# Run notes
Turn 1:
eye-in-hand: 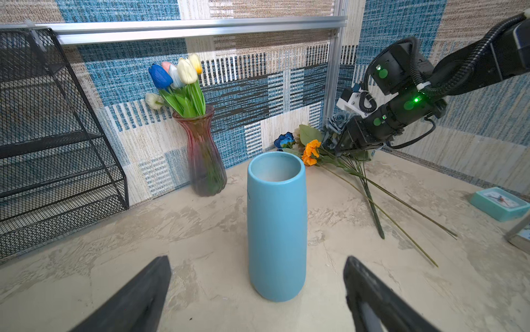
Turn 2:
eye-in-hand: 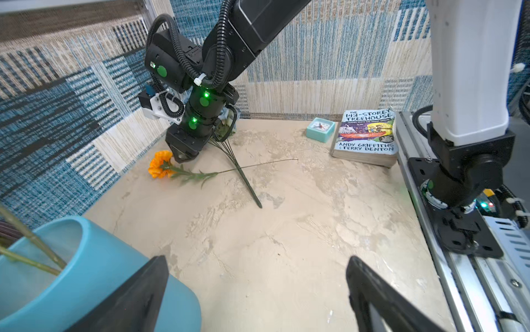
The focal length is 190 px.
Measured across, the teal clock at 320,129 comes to 6.8 centimetres.
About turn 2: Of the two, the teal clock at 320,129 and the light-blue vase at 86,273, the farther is the teal clock.
